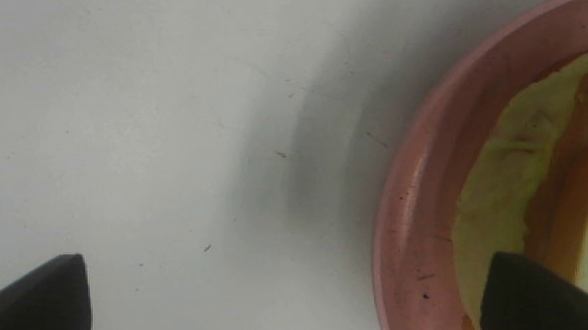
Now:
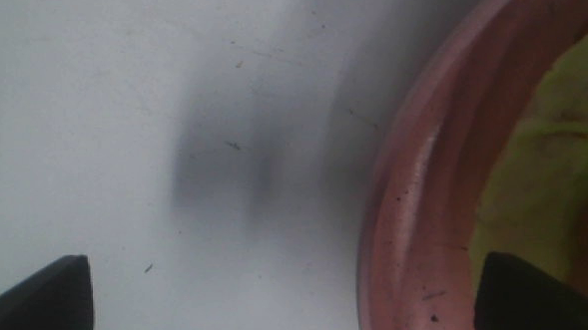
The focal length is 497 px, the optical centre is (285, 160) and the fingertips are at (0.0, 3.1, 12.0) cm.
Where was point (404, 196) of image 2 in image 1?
[405, 196]
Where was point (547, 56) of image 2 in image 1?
[505, 97]
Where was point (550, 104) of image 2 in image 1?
[508, 129]
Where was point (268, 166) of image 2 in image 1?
[304, 172]
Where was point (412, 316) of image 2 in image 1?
[409, 293]
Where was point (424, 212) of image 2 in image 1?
[419, 210]
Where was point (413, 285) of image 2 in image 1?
[410, 268]
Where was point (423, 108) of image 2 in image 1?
[421, 130]
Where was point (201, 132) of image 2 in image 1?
[258, 143]
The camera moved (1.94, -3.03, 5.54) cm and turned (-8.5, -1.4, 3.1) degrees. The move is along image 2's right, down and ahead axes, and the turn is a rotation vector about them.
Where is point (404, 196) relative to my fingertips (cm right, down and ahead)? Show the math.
Match in image 1: (405, 196)
Lens distortion: small
Without the rotation = (405, 196) rotated by (8.5, 1.4, -3.1) degrees = (418, 115)
Disparity in y = 115 - 196 = -81 px
Pixels from centre = 115 - 160 = -45 px
Depth = (focal length * move down - pixels from centre * move ahead) / disparity = (497 * (-3.03) - (-45) * 5.54) / (-81) = (-1505.91 - (-249.3)) / (-81) = -1256.61 / (-81) = 15.5 cm
Right of the camera = (x - centre x) * depth / focal length = (404 - 285) * 15.5 / 497 = 3.7 cm
Down from the camera = (y - centre y) * depth / focal length = (196 - 160) * 15.5 / 497 = 1.1 cm
From the fingertips = (right, down, depth) - fingertips = (3.7, 1.1, 15.5) - (0.0, 3.1, 12.0) = (3.7, -2.0, 3.5) cm
Between the fingers? no
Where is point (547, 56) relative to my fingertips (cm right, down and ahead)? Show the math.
Match in image 1: (505, 97)
Lens distortion: small
Without the rotation = (505, 97) rotated by (8.5, 1.4, -3.1) degrees = (521, 6)
Disparity in y = 6 - 56 = -50 px
Pixels from centre = 6 - 160 = -154 px
Depth = (focal length * move down - pixels from centre * move ahead) / disparity = (497 * (-3.03) - (-154) * 5.54) / (-50) = (-1505.91 - (-853.16)) / (-50) = -652.75 / (-50) = 13.1 cm
Right of the camera = (x - centre x) * depth / focal length = (547 - 285) * 13.1 / 497 = 6.9 cm
Down from the camera = (y - centre y) * depth / focal length = (56 - 160) * 13.1 / 497 = -2.7 cm
From the fingertips = (right, down, depth) - fingertips = (6.9, -2.7, 13.1) - (0.0, 3.1, 12.0) = (6.9, -5.8, 1.1) cm
Between the fingers? no
